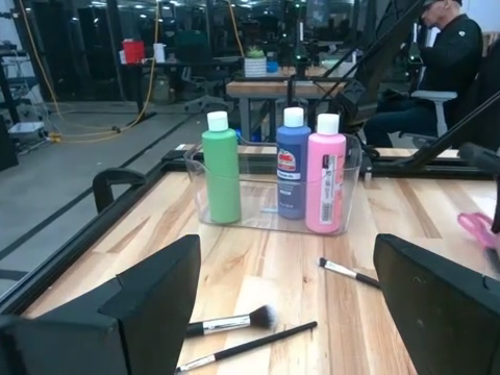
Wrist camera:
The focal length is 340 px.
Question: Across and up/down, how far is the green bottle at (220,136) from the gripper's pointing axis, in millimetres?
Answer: 69 to the left, then 33 down

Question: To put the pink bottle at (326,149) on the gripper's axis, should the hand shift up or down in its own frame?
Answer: down

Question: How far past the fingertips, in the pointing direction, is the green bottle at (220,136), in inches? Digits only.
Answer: 14.1

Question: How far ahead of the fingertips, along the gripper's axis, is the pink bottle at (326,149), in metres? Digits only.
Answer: 0.312

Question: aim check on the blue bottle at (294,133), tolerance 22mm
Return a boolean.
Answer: False

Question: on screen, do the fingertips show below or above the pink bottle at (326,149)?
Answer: Below

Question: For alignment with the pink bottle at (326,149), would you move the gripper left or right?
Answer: right

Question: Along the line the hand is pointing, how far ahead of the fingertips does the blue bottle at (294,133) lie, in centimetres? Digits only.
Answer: 34.6

